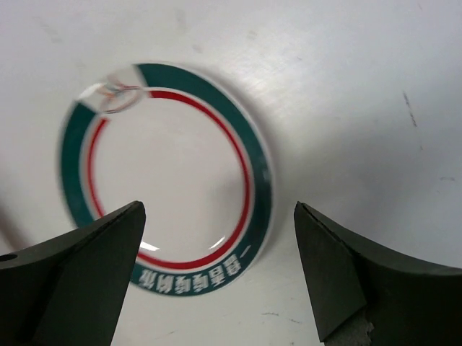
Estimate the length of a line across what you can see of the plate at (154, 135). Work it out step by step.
Real span ≈ 19.7 cm
Opposite edges: (85, 90), (252, 261)
Span in the image = √((252 - 85)² + (261 - 90)²) = 239 px
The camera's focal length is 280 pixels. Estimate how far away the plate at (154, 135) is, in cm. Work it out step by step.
Distance = focal length · real span / span in the image = 280 · 19.7 / 239 = 23.1 cm
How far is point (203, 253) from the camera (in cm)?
24.5
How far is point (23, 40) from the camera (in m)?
0.266
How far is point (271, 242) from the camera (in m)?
0.249
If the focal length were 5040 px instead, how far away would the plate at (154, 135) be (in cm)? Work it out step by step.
Distance = focal length · real span / span in the image = 5040 · 19.7 / 239 = 415.4 cm
